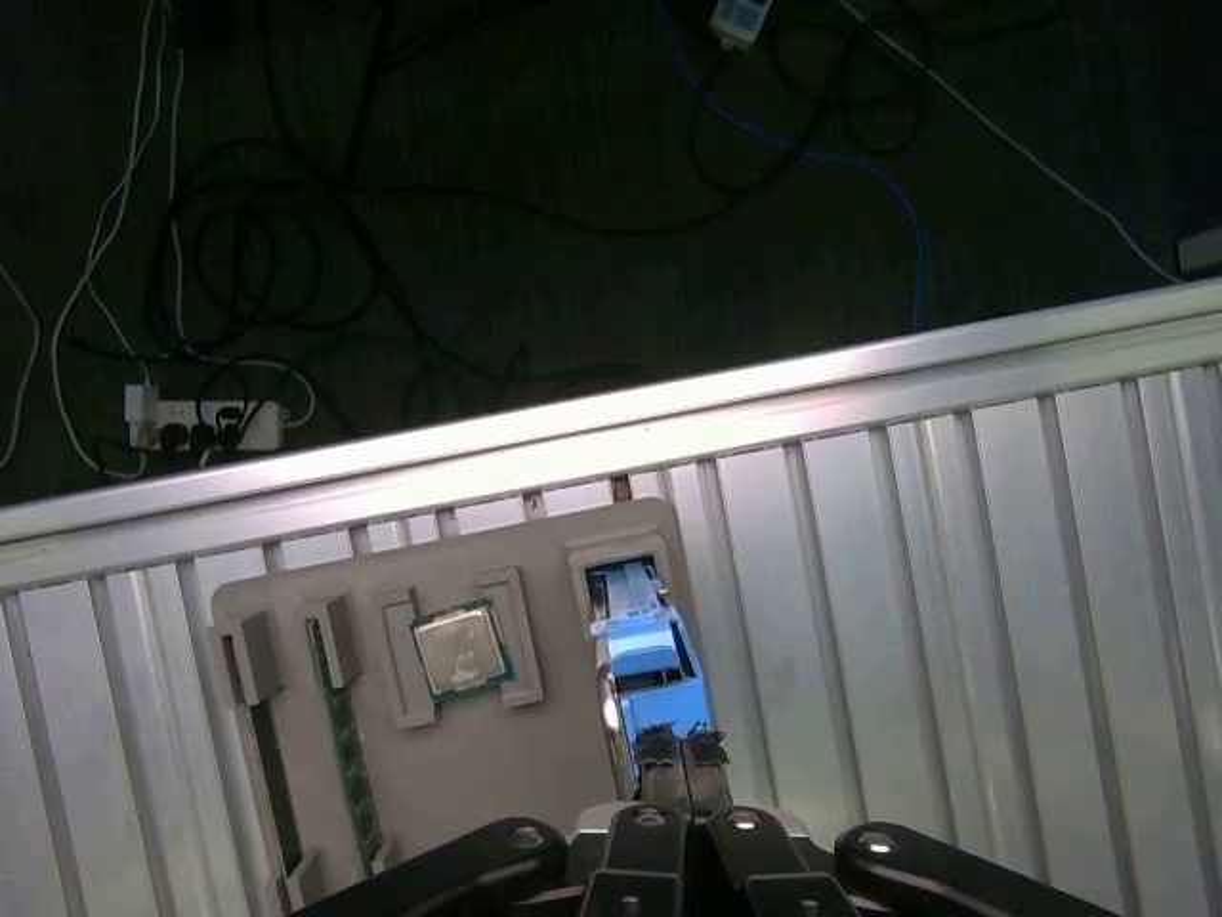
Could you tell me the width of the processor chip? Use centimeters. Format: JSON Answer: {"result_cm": 3.4}
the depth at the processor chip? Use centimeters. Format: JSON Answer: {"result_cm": 32.0}
